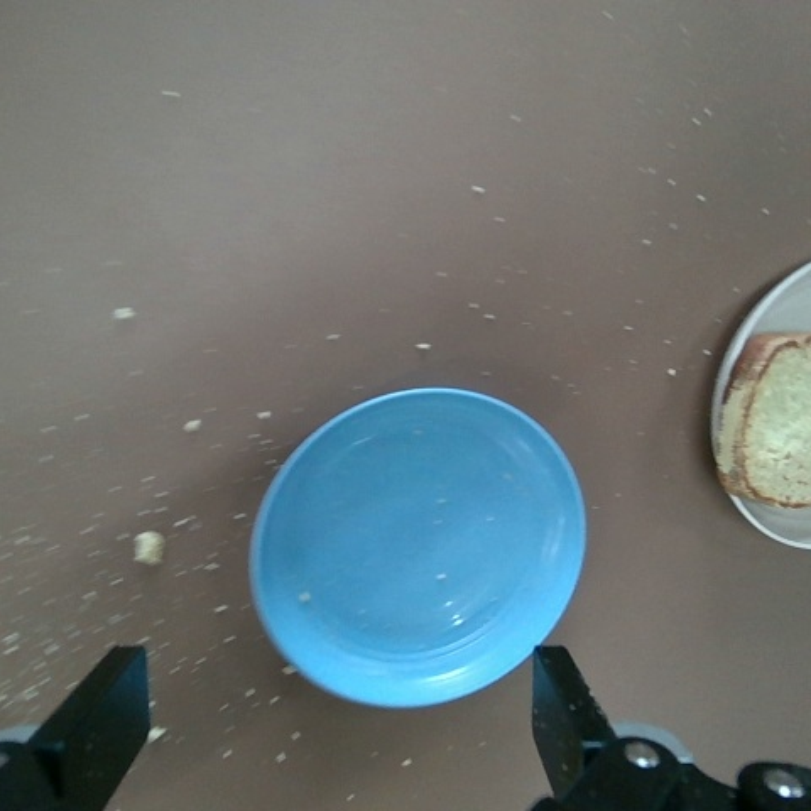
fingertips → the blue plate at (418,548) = 236 mm
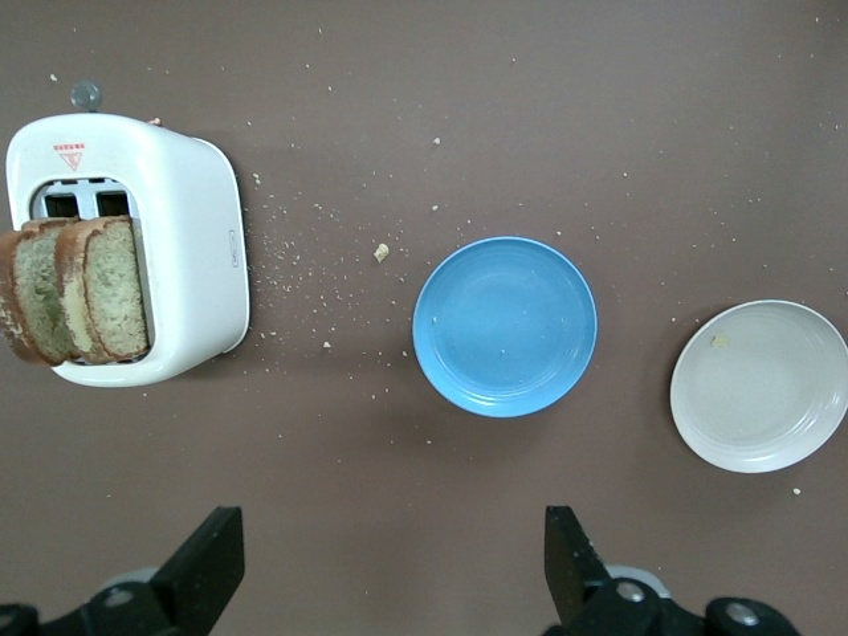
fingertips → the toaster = 396 mm
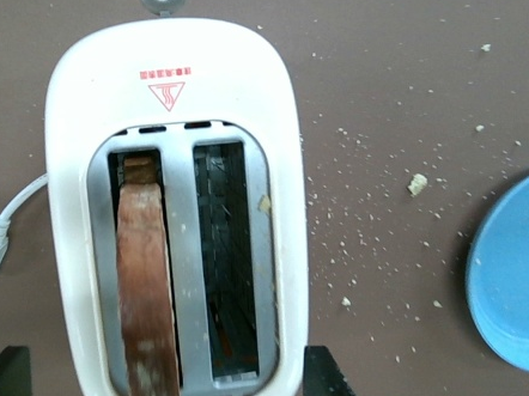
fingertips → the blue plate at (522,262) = 403 mm
